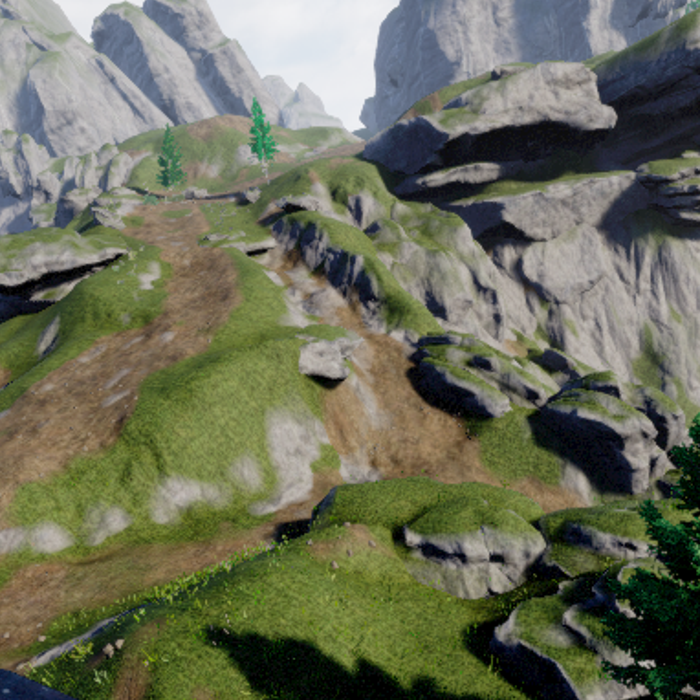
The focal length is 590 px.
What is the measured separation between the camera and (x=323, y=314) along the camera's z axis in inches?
1875

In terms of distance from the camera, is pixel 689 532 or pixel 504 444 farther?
pixel 504 444

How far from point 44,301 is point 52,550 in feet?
109

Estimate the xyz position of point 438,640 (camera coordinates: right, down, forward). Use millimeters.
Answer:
(2830, 9632, 20141)

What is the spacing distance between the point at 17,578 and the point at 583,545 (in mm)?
23154

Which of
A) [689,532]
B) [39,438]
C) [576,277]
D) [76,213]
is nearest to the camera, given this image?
[689,532]

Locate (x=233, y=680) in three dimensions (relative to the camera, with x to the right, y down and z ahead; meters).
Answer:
(-3.31, 9.25, 16.23)

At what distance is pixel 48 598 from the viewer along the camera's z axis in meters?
22.8

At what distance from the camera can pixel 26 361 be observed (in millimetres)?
43874

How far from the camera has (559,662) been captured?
17989 millimetres

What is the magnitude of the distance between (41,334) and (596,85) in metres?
67.9

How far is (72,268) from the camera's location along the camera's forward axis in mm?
51991

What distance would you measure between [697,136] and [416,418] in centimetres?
5471

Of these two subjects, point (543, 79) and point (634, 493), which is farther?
point (543, 79)

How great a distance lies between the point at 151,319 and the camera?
4312cm

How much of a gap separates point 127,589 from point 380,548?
10630 mm

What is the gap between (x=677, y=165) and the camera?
224ft

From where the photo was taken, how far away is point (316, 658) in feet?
57.4

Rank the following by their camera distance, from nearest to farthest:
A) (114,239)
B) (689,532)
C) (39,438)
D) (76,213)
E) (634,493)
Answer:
(689,532) → (39,438) → (634,493) → (114,239) → (76,213)

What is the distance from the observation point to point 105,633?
19.0m

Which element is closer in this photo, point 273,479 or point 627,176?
point 273,479

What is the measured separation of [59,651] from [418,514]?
14642 mm

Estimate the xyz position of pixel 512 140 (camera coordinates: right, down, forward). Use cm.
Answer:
(1804, -2395, 6949)
